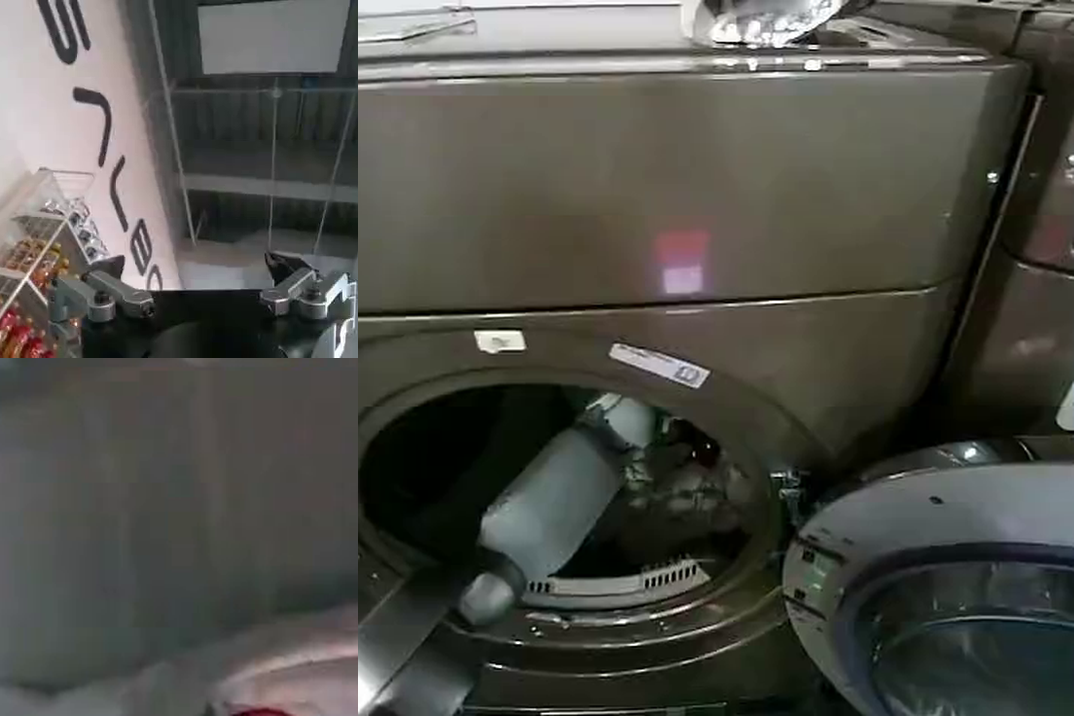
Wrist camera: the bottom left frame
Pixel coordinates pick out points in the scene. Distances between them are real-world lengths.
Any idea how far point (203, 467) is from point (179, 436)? 0.6 inches.
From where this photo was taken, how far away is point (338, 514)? 8.4 inches.
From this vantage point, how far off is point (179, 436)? 8.9 inches.
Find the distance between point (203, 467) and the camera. 8.9 inches.
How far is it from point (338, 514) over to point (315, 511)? 0.3 inches.
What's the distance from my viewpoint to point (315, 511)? 8.5 inches.
